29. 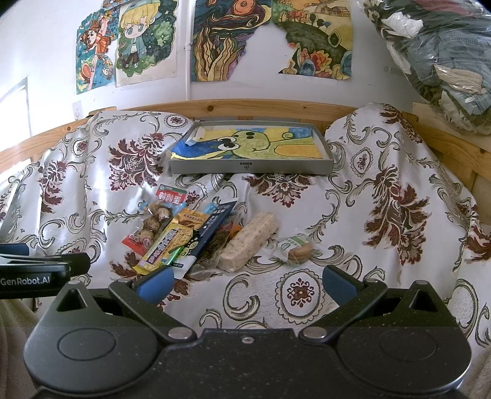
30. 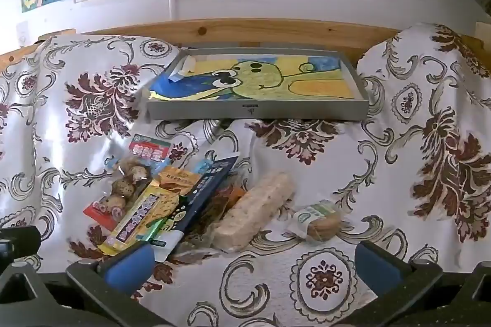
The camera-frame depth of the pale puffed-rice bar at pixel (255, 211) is 13 in.
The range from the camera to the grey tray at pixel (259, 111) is 18 in.
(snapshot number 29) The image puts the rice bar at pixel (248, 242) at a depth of 13 in.
